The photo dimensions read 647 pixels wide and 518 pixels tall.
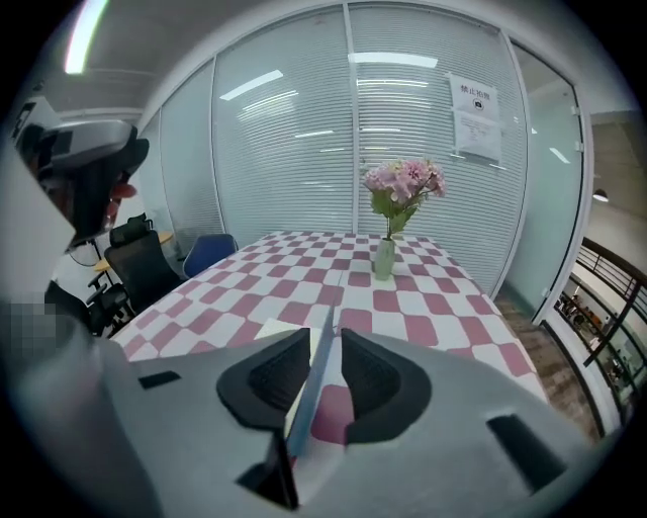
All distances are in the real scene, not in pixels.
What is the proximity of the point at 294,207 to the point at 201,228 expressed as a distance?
1122 millimetres

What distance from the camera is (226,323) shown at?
0.30m

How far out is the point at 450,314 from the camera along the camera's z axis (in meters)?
0.29

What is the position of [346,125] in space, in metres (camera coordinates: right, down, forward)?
(0.113, -0.685, 0.668)

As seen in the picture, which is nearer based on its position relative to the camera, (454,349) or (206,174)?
(454,349)

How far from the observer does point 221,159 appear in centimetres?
92.5

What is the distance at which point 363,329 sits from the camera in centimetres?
28.6

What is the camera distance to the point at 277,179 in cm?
89.3

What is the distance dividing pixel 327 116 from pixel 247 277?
0.90 meters

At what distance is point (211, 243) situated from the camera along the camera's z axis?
791 mm

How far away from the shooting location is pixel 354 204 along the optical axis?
0.81 metres

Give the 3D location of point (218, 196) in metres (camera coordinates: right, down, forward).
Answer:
(-0.884, -0.476, 1.072)

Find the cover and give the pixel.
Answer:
(327, 335)

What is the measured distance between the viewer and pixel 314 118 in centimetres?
68.7

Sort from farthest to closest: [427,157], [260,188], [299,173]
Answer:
[260,188], [299,173], [427,157]

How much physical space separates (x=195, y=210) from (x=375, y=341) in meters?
1.81

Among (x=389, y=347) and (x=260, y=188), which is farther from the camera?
(x=260, y=188)

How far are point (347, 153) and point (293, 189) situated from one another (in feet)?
1.26
